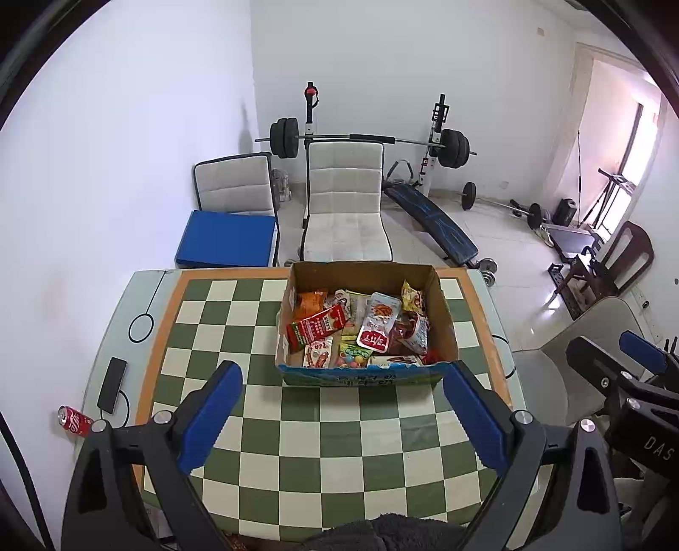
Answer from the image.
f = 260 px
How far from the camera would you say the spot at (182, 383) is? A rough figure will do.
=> Around 48 cm.
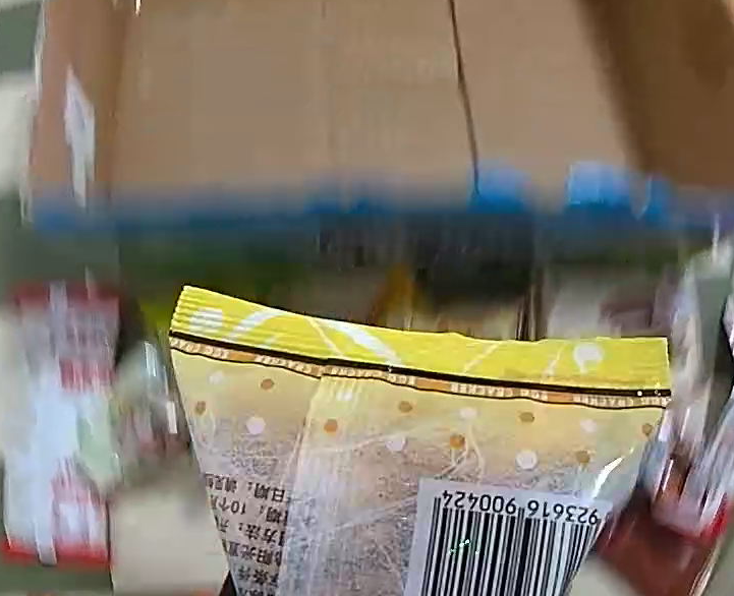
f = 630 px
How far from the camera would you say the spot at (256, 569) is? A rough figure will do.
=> Around 9 cm.
